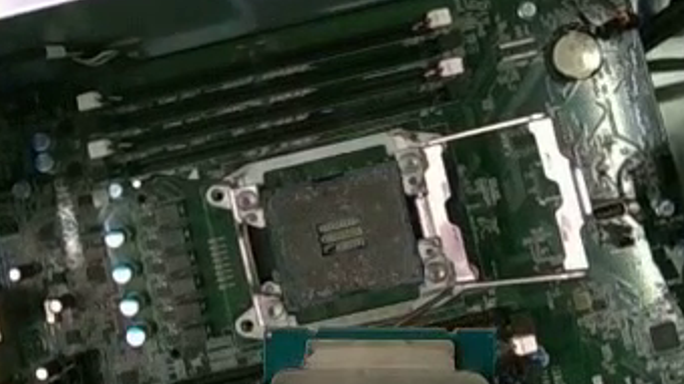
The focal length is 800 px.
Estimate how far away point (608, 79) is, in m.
0.34
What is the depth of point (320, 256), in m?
0.33
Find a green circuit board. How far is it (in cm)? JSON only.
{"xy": [87, 175], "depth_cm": 33.8}
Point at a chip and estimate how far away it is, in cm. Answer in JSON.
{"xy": [343, 236], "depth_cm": 33.3}
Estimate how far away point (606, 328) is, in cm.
33.1
